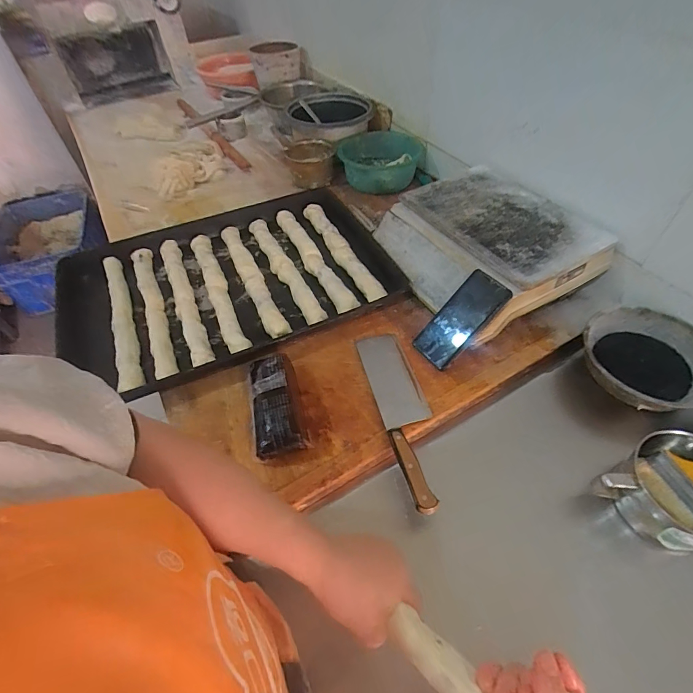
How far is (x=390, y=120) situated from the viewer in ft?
3.85

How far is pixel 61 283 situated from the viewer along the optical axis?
0.76m

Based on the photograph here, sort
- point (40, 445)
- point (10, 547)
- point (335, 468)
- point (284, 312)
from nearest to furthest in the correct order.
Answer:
1. point (10, 547)
2. point (40, 445)
3. point (335, 468)
4. point (284, 312)

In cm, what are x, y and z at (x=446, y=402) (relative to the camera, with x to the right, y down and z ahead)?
(15.3, 8.5, 59.6)

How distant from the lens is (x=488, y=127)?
994mm

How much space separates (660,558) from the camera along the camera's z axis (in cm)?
51.6

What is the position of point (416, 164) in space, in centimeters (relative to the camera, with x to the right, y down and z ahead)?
(18.2, -47.3, 102.1)

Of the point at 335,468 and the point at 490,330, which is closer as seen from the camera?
the point at 335,468

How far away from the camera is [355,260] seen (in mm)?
782

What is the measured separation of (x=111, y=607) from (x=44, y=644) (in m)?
0.03

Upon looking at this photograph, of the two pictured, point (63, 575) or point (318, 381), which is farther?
point (318, 381)

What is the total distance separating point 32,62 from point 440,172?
130.2cm

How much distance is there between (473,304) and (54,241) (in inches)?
96.86

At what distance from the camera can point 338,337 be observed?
68.9 centimetres

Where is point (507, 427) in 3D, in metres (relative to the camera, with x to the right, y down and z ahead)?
(0.248, 0.125, 0.603)

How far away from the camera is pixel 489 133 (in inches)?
39.92

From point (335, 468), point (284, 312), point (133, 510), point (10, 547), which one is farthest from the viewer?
point (284, 312)

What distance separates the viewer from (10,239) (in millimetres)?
2175

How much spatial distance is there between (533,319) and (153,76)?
1.71 m

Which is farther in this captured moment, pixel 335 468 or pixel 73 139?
pixel 73 139

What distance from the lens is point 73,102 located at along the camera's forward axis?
4.458ft

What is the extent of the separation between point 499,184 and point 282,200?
48.5cm

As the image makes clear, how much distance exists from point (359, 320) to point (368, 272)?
107 millimetres
